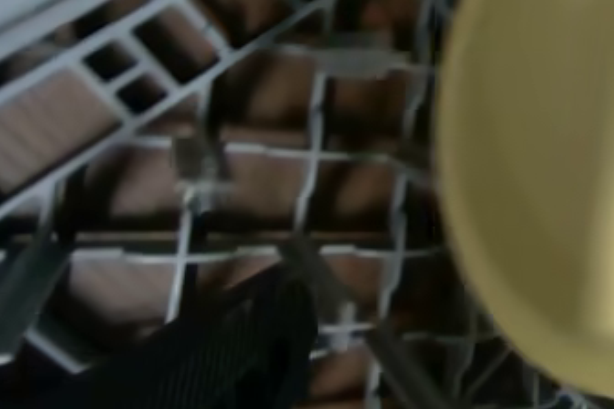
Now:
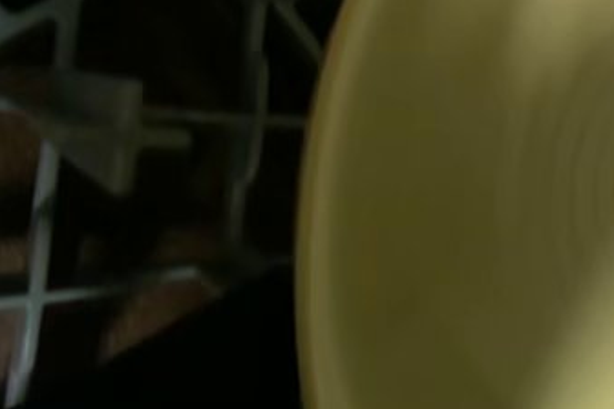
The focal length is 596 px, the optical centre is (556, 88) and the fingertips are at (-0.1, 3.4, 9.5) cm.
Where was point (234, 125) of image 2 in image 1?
[410, 71]
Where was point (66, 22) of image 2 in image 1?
[329, 9]
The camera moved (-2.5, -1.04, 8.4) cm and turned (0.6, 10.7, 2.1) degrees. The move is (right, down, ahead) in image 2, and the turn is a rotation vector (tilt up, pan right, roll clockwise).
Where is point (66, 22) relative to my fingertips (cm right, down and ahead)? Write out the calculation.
Same point in image 1: (329, 9)
Lens distortion: small
Corrected for the turn = (329, 9) rotated by (-0.6, -10.7, -2.1) degrees = (187, 19)
Parallax in x = 187 - 66 = 121 px
Pixels from centre = 187 - 556 = -369 px
Depth = (focal length * move right - pixels from centre * move ahead) / parallax = (596 * (-2.5) - (-369) * 8.4) / 121 = (-1490 - (-3099.6)) / 121 = 1609.6 / 121 = 13.3 cm
Right of the camera ~ -11.1 cm
Down from the camera ~ -1.5 cm
From the fingertips = (right, down, depth) - fingertips = (-11.1, -1.5, 13.3) - (-0.1, 3.4, 9.5) = (-11.0, -4.9, 3.8) cm
Between the fingers? no
